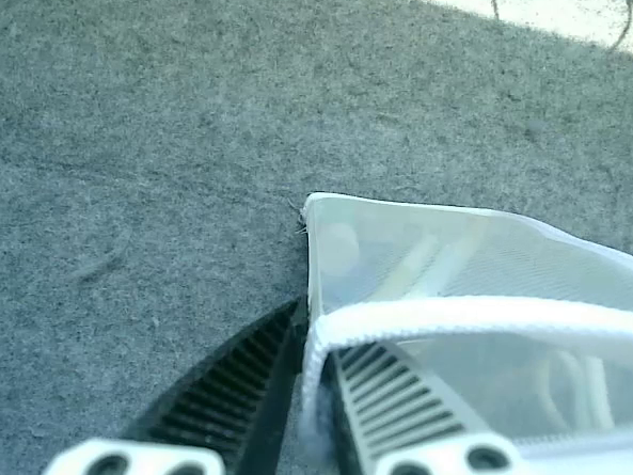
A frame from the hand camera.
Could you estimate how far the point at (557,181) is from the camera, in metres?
0.308 m.
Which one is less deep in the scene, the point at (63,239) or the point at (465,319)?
The point at (465,319).
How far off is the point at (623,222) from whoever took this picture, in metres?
0.306 m.
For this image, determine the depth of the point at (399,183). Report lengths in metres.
0.303 m.
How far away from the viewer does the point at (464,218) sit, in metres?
0.296 m.
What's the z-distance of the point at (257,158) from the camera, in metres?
0.300 m.
